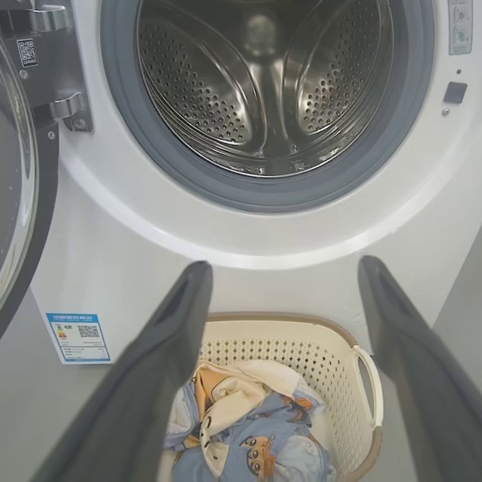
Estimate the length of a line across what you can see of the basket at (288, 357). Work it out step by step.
True size ≈ 22.7 cm
Edges: (238, 313), (381, 439)
Size in the image = sqrt((381 - 238)^2 + (439 - 313)^2) = 191 px
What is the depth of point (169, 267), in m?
0.450
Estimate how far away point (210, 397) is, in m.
0.469
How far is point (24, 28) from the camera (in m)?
0.277
